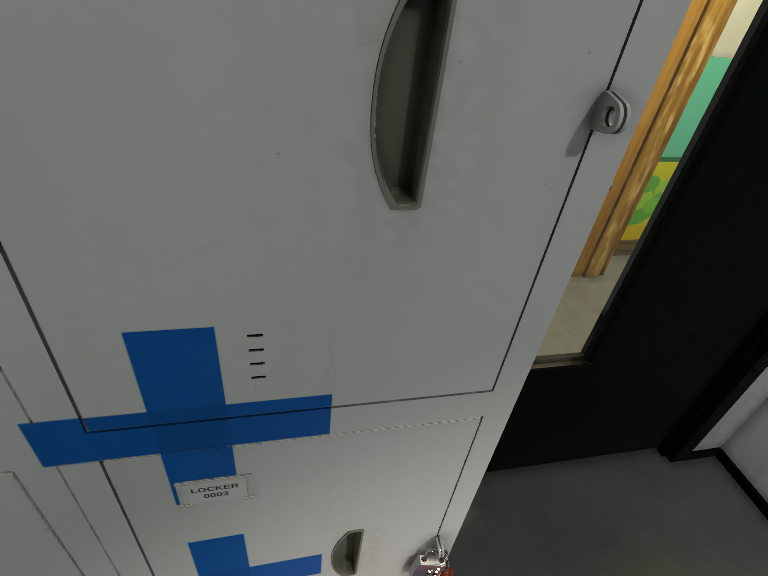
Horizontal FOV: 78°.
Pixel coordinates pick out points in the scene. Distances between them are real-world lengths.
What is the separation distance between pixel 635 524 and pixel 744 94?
118.4 cm

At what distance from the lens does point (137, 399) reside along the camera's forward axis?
30.2 cm

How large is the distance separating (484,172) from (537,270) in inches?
3.47

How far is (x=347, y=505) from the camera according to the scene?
0.445m

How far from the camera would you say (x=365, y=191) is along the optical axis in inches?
9.57

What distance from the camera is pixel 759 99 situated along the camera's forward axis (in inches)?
32.30

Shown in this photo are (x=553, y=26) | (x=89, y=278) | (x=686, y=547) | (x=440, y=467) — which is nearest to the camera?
(x=553, y=26)

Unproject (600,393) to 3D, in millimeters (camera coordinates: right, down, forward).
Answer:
(599, 292, 1317)

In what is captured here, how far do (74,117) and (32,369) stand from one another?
0.156 metres

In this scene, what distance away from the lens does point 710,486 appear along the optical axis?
152.1 cm

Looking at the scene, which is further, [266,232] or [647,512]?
[647,512]

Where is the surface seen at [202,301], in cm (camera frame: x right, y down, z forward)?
(-10.1, 0.8, 26.5)

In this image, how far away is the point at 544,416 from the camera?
133.2 centimetres

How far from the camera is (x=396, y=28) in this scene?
0.212 meters

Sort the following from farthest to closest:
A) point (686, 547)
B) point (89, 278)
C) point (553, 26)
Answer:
point (686, 547) > point (89, 278) > point (553, 26)

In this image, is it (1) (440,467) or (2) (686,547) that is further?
(2) (686,547)

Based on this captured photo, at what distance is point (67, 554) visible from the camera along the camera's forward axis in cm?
39.8

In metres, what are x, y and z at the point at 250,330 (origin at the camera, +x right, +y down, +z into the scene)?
(-0.080, 0.025, 0.285)

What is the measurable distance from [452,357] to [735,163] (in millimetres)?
878

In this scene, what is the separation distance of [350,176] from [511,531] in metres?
1.379

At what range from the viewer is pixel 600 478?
150.1 cm

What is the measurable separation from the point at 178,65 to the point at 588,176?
212mm
